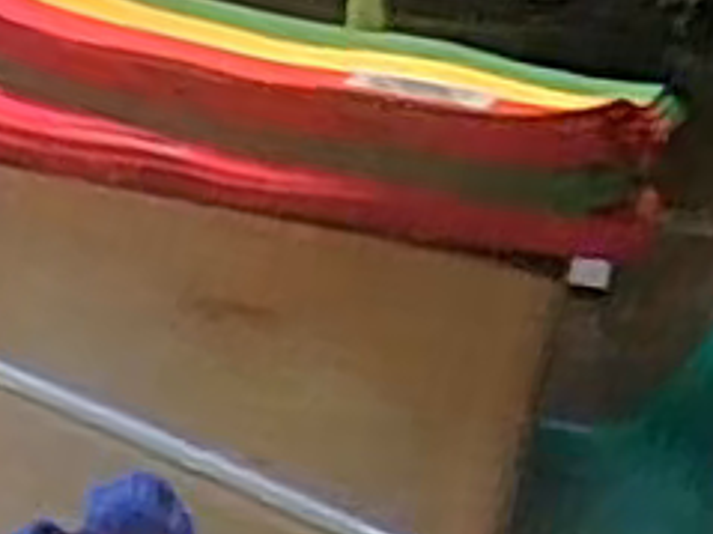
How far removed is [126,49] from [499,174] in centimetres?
17.8

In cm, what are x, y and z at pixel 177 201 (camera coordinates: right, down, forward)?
(-8.0, -3.0, 78.5)

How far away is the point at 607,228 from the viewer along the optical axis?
747 mm

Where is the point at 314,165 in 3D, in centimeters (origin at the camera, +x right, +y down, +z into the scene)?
(-1.8, -4.4, 75.8)

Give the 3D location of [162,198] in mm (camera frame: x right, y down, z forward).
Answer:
(-87, -31, 787)

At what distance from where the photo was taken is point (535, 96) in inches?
28.83

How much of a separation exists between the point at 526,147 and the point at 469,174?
0.100 ft

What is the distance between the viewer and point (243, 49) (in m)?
0.791

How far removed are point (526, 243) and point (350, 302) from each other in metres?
0.078

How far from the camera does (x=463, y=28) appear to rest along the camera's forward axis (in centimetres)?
81.9

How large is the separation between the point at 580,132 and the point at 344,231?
12.0 centimetres

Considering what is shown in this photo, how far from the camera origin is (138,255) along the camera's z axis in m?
0.766

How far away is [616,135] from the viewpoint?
70.8 cm

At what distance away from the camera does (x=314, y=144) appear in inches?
29.53

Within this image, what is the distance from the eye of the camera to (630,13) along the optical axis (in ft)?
2.684

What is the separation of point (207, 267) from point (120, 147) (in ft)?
0.248

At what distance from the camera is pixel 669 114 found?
733mm

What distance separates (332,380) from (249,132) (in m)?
0.118
